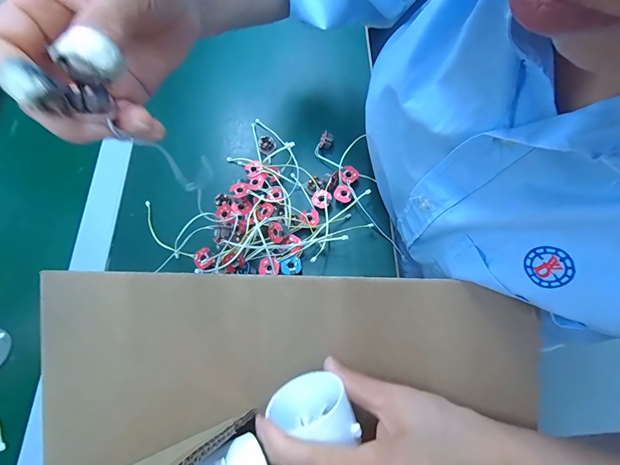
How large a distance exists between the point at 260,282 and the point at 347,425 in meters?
0.106

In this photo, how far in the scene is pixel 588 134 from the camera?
129mm

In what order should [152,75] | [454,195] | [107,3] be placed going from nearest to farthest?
[107,3], [152,75], [454,195]

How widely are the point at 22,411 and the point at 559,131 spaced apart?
0.459 metres

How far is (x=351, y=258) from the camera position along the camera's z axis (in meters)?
0.327

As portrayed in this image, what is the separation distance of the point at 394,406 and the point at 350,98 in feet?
1.199

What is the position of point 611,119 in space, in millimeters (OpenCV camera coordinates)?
(118, -44, 127)

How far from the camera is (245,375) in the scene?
23.5 cm

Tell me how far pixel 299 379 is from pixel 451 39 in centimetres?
23.2

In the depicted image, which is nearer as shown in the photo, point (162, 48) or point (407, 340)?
point (162, 48)

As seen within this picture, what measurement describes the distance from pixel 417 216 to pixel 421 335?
88 mm

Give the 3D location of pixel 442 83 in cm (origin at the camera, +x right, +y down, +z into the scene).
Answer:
(7.9, -8.9, 19.3)

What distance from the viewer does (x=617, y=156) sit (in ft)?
0.387

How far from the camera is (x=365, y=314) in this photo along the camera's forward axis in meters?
0.234

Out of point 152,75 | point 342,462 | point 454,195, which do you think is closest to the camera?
point 342,462

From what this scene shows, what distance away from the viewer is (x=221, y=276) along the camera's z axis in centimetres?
24.0

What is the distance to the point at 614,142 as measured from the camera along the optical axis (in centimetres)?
12.2

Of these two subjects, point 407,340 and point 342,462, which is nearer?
point 342,462

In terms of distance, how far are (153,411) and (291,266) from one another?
0.158 metres

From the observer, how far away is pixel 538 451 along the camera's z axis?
187 mm

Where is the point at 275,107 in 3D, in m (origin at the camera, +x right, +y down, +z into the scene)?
(-0.045, -0.162, 0.420)

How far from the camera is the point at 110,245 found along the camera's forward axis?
1.122ft

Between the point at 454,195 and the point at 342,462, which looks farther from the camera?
the point at 454,195
